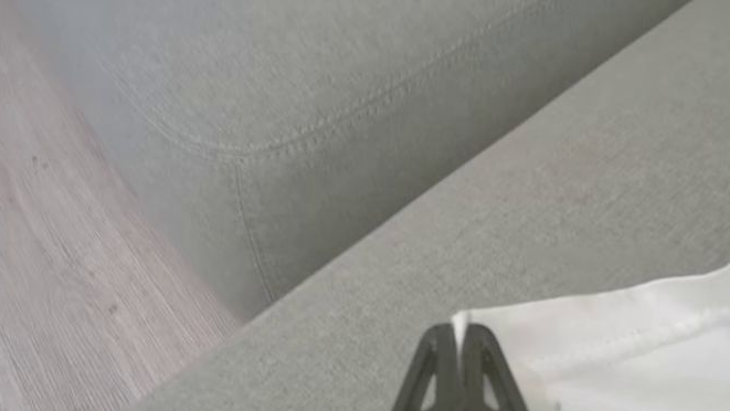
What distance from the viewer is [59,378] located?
67.8cm

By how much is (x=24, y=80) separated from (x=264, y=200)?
0.917m

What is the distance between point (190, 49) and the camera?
0.407 metres

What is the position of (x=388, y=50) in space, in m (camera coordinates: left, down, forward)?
(-0.017, -0.102, 0.383)

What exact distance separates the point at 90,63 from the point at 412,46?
0.249 metres

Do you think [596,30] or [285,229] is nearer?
[285,229]

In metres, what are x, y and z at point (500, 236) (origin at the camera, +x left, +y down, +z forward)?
(-0.061, 0.013, 0.238)

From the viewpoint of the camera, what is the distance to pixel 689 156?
0.238 metres

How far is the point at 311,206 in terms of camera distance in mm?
369

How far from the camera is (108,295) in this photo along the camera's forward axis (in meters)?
0.743

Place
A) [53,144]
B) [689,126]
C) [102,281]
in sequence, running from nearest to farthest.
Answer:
1. [689,126]
2. [102,281]
3. [53,144]

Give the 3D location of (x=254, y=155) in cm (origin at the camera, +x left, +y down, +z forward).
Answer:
(6.7, -3.0, 36.1)

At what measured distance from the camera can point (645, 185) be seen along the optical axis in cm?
23.3

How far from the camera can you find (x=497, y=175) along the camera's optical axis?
27.1cm

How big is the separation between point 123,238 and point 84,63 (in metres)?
0.385

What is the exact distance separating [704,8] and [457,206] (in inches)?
8.66

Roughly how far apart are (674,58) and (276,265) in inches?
11.04

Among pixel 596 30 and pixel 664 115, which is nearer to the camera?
pixel 664 115

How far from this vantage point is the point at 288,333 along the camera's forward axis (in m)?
0.234

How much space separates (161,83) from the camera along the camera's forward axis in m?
0.402

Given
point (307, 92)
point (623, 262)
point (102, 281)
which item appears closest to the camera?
point (623, 262)

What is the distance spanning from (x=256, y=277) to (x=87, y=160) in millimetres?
639

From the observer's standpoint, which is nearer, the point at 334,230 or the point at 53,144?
the point at 334,230
